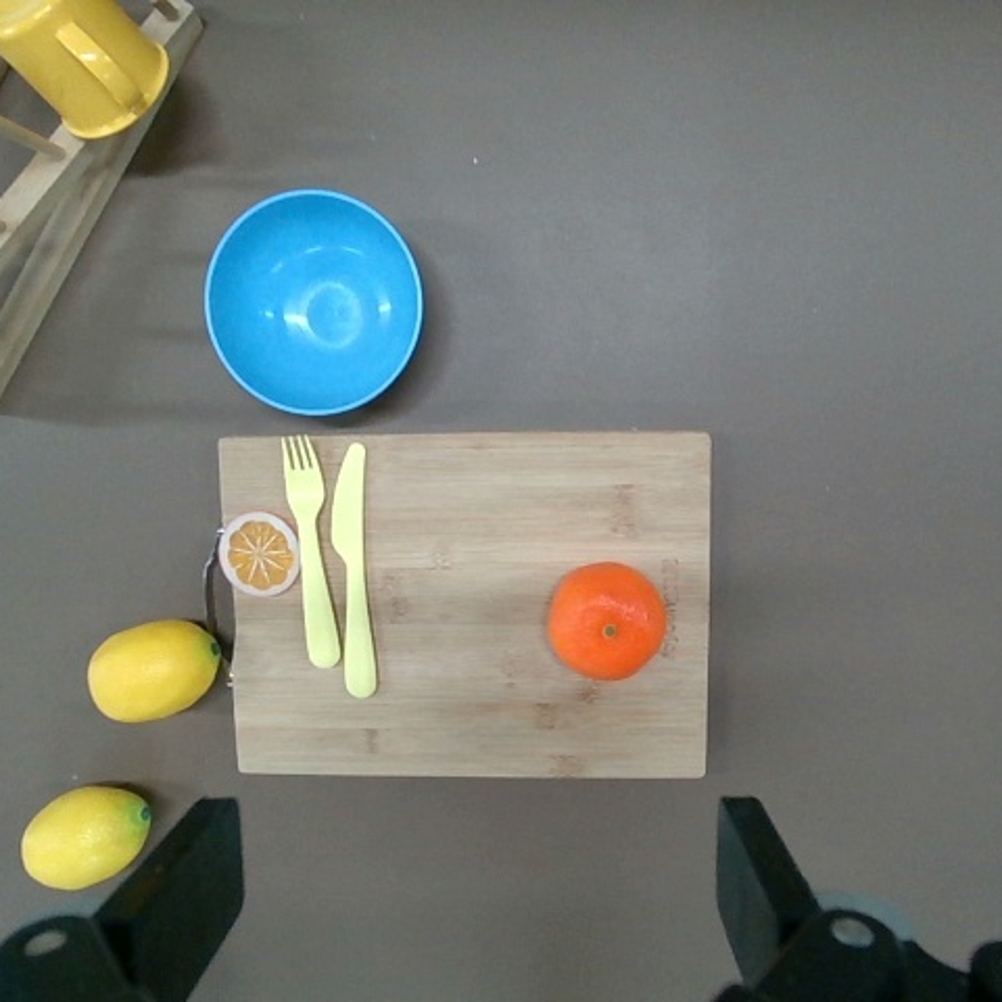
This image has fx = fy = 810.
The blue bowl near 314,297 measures one hundred thirty-two millimetres across.
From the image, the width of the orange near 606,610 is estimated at seventy-one millimetres.
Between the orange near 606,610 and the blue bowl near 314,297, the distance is two hundred seventy-five millimetres.
